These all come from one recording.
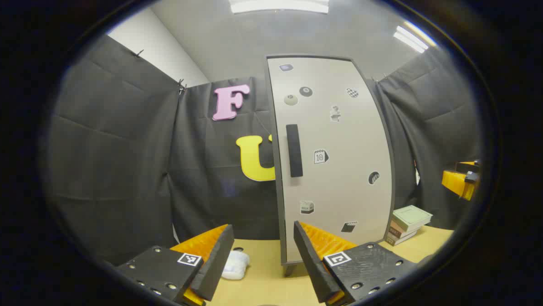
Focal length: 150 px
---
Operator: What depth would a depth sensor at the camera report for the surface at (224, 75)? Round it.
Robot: Somewhere near 245 cm.
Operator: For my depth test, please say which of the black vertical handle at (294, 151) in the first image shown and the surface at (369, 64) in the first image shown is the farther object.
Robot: The surface at (369, 64) in the first image shown, by depth.
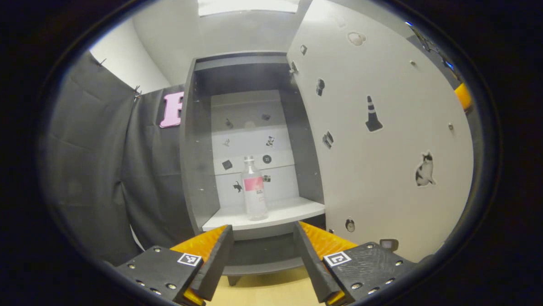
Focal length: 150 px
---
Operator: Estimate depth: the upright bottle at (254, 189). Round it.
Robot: Estimated at 38 cm.
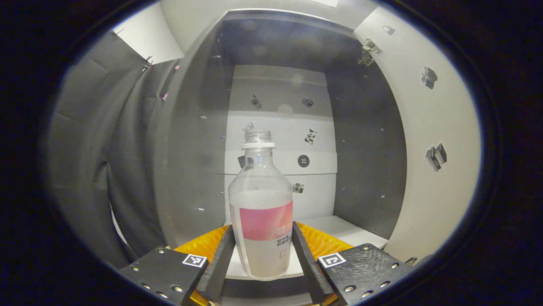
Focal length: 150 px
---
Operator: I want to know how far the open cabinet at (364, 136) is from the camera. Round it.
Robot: Looks like 33 cm.
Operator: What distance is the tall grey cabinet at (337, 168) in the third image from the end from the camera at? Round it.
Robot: Close to 37 cm.
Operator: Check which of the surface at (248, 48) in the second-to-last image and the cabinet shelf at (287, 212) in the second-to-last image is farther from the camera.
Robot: It would be the surface at (248, 48) in the second-to-last image.
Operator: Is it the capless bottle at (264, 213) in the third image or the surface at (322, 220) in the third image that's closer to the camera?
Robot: Should be the capless bottle at (264, 213) in the third image.
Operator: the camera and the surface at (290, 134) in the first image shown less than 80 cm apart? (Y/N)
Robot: Y
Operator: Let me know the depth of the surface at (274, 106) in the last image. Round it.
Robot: It's roughly 49 cm from the lens.
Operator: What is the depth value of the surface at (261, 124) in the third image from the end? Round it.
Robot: I'd say 98 cm.
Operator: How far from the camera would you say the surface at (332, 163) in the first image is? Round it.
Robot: 37 cm, roughly.
